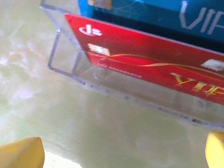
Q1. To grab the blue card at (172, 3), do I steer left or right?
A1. In the photo, the blue card at (172, 3) is found to the right of the gripper.

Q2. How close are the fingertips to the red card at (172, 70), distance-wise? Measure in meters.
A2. Measured from the fingertips, the red card at (172, 70) is 0.040 m away.

